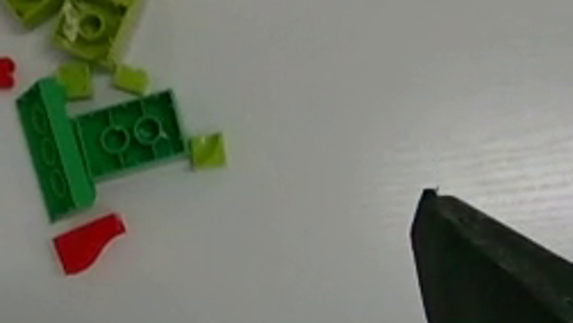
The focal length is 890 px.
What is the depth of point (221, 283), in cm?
41.8
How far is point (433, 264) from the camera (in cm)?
13.8
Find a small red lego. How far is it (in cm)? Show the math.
Location: (78, 246)
Edge pixels: (60, 258), (123, 226)
Apparent size = sqrt((123 - 60)**2 + (258 - 226)**2) = 71 px
Physical size ~ 3.3 cm
Distance = focal length * physical size / apparent size = 890 * 3.3 / 71 = 41.4 cm
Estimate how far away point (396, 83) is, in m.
0.42
